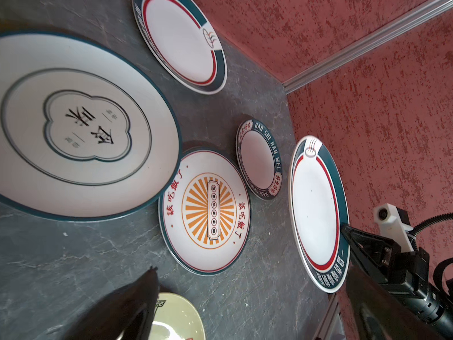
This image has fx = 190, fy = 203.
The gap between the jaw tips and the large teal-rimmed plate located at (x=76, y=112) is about 230 mm.
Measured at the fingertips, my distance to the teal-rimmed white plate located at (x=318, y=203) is 203 mm.
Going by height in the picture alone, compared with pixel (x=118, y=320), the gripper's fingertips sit higher.
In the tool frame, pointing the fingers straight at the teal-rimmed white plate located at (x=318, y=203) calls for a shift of 96 mm right and 77 mm down.
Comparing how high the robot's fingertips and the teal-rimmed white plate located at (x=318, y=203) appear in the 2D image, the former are lower.
